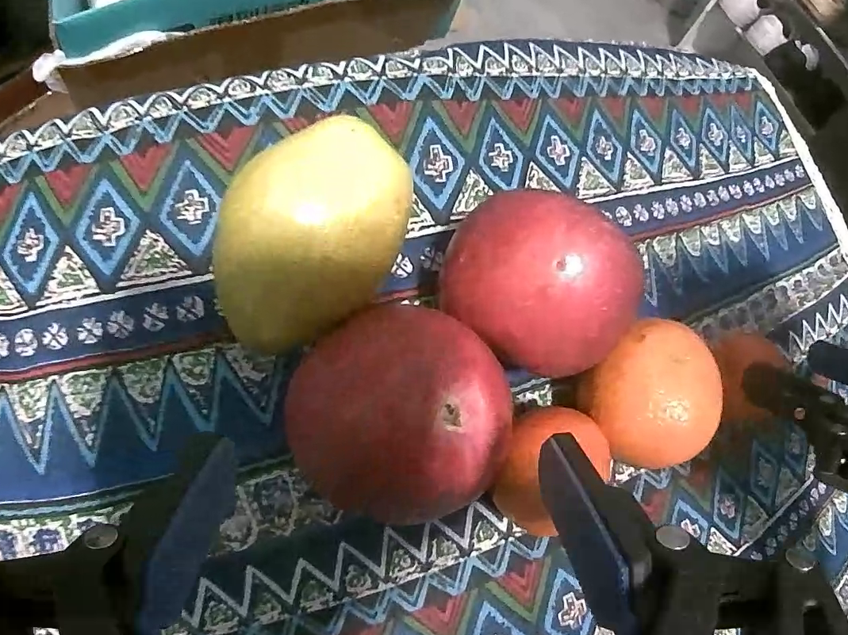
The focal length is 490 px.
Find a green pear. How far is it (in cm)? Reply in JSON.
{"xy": [310, 227], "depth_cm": 13.8}
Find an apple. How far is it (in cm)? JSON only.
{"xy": [539, 273], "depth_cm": 14.8}
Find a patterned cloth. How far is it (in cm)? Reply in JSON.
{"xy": [1, 348], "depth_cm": 14.7}
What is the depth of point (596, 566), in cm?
7.6
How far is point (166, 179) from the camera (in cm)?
18.2
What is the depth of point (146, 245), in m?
0.18
